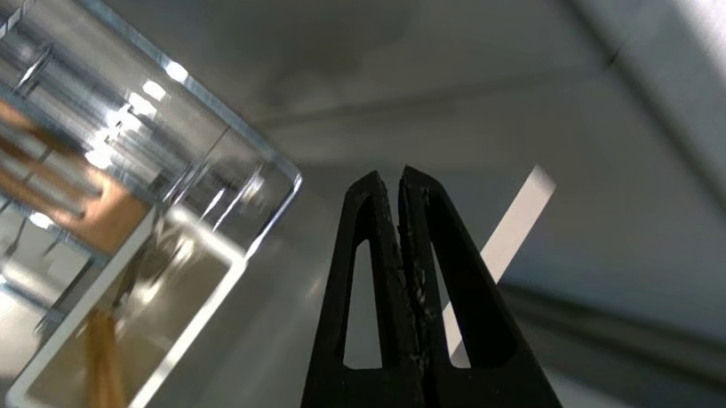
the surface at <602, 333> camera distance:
0.62 metres
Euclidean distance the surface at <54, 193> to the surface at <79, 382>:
0.13 metres
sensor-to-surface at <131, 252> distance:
0.38 metres
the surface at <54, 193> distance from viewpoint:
0.39 metres
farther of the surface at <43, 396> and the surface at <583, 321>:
The surface at <583, 321>
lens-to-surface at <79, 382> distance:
0.37 metres
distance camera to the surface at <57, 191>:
0.39 metres
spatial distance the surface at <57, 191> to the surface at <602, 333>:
0.54 metres
